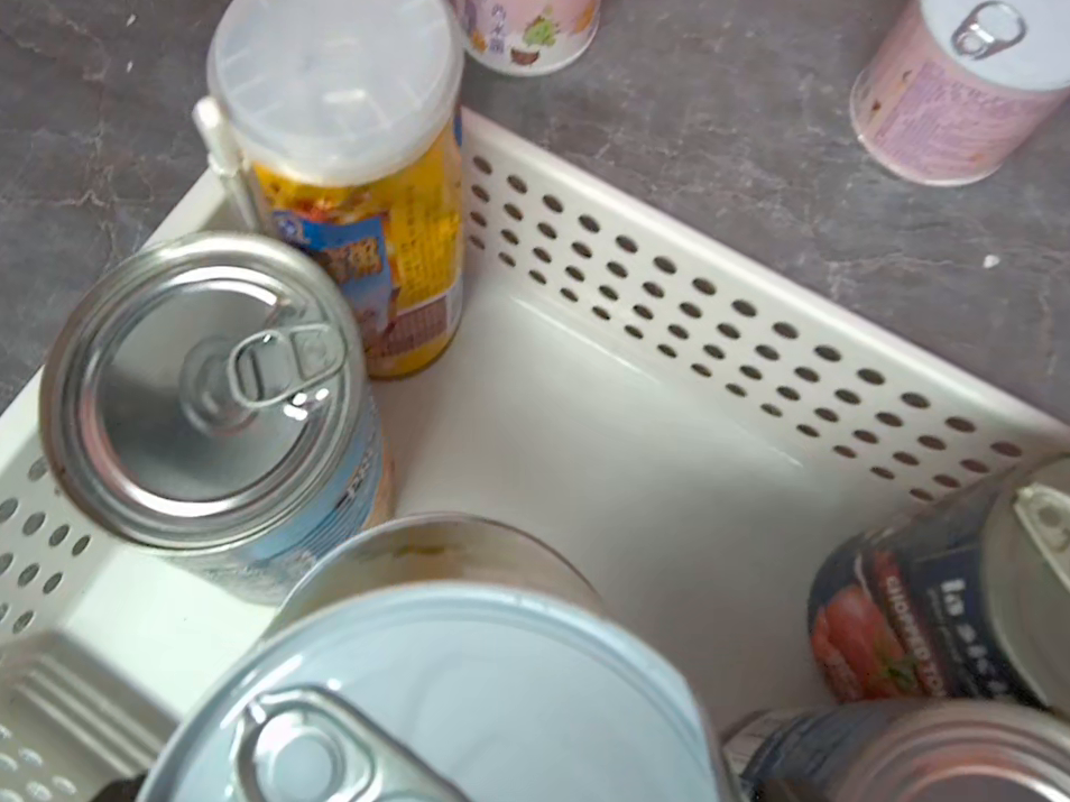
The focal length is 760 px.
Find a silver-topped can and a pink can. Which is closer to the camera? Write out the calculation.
Silver-topped can: pixel (211, 421), depth ~ 20.1 cm
Pink can: pixel (1004, 33), depth ~ 30.4 cm
Comparison: 20.1 < 30.4
Answer: silver-topped can
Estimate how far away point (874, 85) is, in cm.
34.5
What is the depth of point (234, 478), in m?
0.195
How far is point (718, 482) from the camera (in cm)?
30.0
